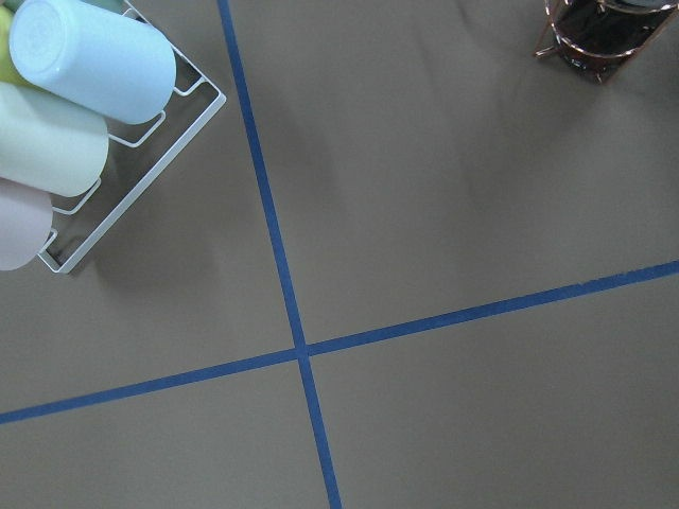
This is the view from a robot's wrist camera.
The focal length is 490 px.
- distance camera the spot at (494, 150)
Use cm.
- 41.2 cm
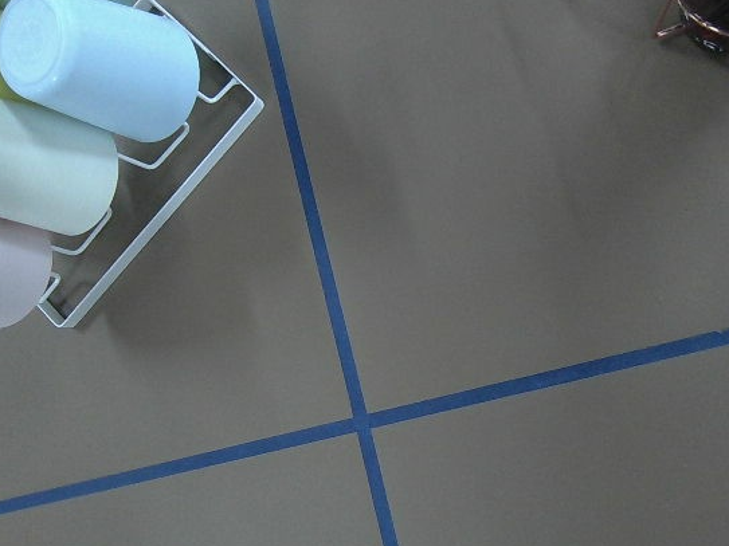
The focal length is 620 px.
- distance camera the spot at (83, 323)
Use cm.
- 48.6 cm
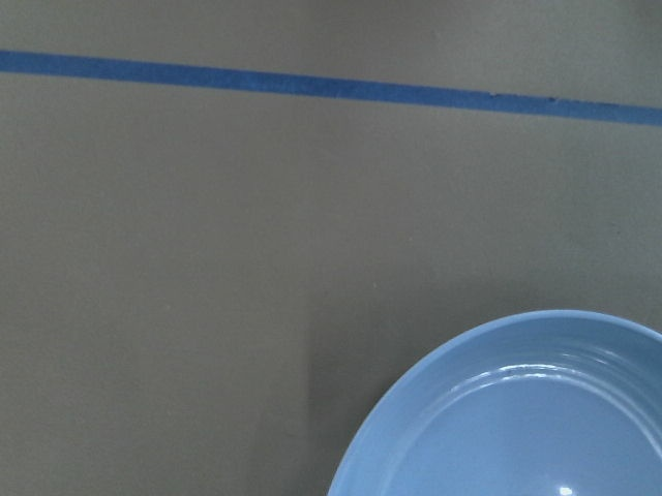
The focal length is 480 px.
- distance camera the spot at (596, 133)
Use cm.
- 23.8 cm
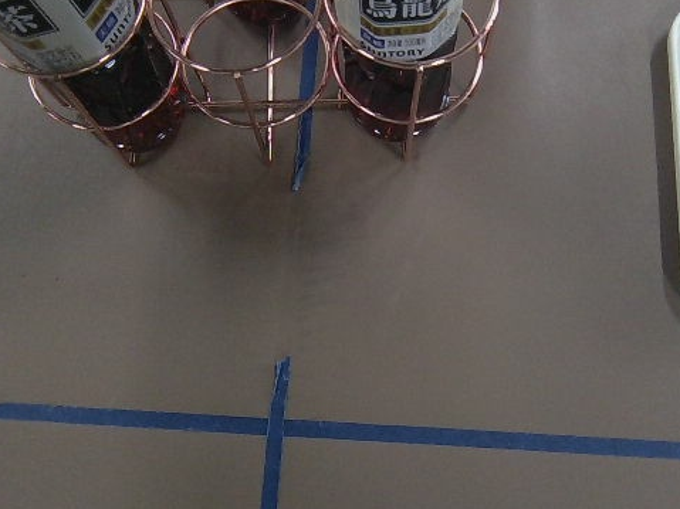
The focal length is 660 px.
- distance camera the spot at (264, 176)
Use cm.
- 42.9 cm
